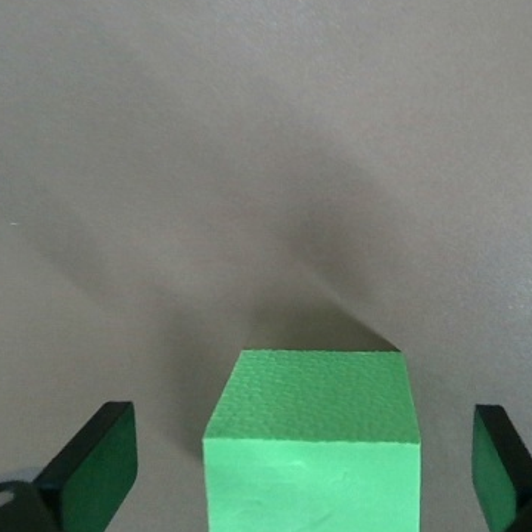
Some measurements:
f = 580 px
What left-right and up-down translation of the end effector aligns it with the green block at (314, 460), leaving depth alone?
0.3 centimeters right / 0.3 centimeters down.
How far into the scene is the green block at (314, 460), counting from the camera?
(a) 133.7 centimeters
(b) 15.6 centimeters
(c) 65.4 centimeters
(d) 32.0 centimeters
(b) 15.6 centimeters
